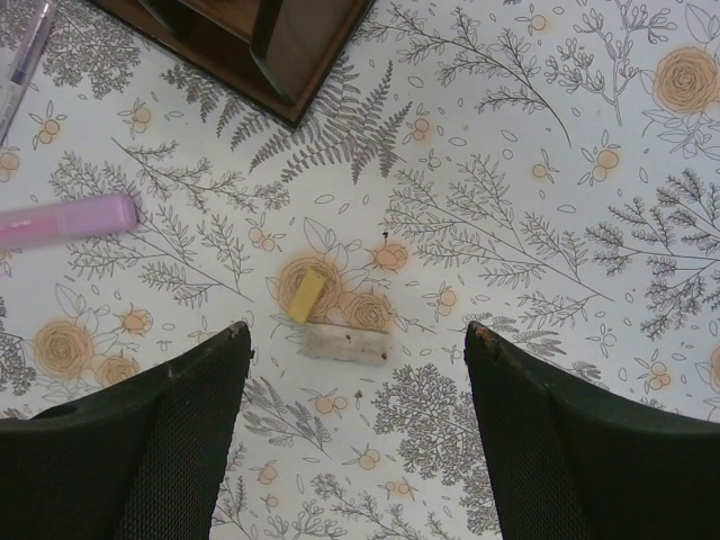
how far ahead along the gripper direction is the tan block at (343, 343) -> 6.3cm
